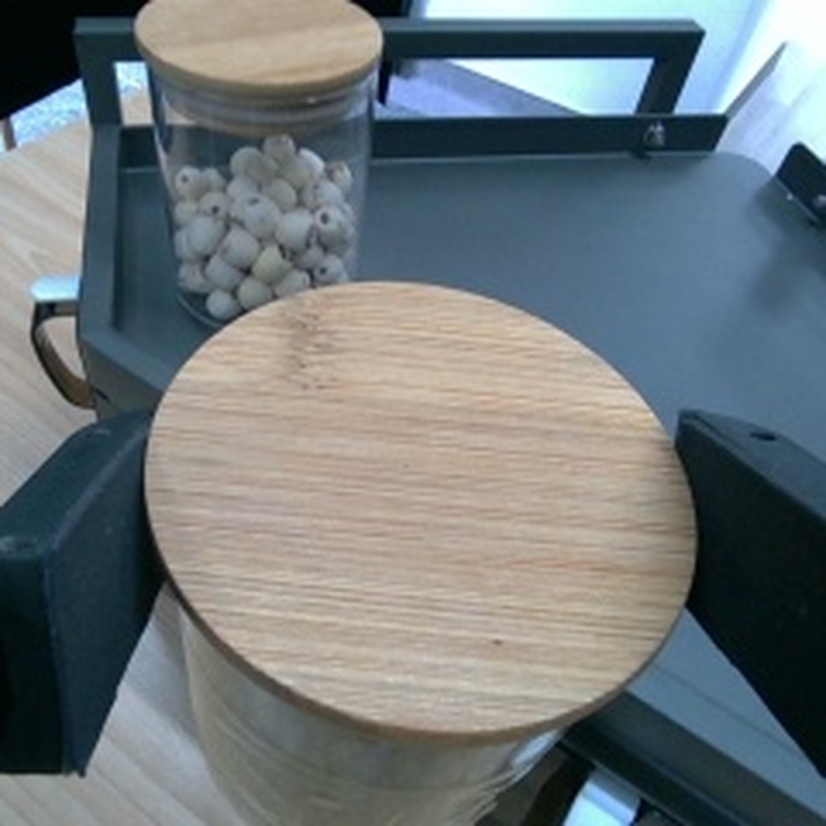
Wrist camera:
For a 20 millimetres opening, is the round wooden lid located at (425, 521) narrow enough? nope
